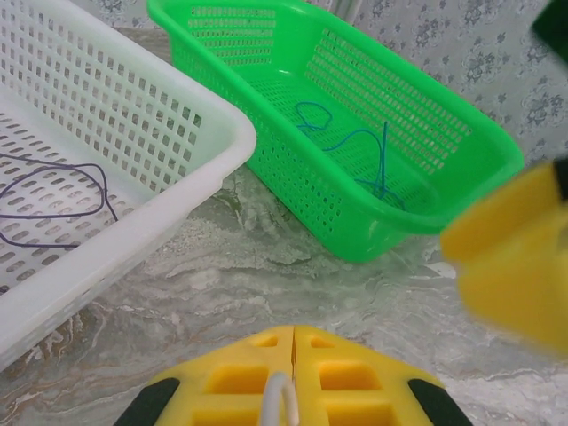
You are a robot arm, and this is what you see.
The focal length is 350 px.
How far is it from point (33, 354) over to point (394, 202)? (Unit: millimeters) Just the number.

337

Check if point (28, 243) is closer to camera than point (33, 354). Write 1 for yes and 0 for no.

0

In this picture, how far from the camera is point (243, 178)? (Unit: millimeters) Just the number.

347

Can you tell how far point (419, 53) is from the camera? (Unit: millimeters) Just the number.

616

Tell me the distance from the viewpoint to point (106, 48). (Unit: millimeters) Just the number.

249

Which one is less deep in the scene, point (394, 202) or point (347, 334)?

point (347, 334)

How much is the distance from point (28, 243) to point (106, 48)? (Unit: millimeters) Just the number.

146

